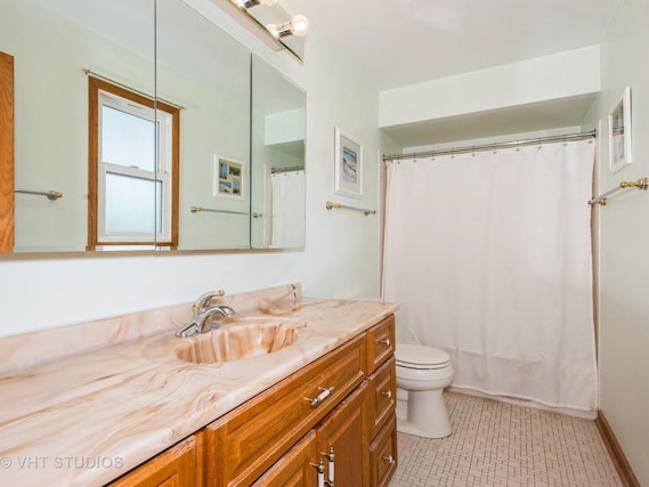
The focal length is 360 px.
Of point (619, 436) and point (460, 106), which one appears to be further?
point (460, 106)

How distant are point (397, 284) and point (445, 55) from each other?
5.39 feet

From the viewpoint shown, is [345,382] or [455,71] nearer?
[345,382]

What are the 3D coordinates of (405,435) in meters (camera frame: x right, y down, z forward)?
(0.48, 1.13, 2.11)

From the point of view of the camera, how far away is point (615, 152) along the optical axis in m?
1.86

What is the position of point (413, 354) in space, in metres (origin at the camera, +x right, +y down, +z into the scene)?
(0.54, 0.68, 2.19)

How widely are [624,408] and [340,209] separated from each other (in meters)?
1.78

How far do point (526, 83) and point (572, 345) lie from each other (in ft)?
5.66

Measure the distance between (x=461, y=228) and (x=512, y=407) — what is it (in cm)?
128

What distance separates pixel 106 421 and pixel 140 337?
0.53 meters

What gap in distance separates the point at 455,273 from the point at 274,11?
2036mm

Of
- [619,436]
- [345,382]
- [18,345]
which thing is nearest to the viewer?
[18,345]

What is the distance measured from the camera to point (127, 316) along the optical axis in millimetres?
1031

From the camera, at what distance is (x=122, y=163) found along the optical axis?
1043mm

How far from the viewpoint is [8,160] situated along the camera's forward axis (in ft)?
2.64

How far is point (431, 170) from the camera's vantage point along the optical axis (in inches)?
108

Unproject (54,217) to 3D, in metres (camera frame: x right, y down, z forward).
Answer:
(-0.67, -0.06, 0.89)

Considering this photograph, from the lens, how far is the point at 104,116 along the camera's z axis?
39.1 inches

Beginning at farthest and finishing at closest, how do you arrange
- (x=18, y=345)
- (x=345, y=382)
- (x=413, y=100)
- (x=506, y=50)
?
(x=413, y=100), (x=506, y=50), (x=345, y=382), (x=18, y=345)

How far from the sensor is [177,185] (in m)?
1.23

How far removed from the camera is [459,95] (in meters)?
2.53

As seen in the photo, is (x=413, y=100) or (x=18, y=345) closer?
(x=18, y=345)

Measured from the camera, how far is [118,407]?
61cm
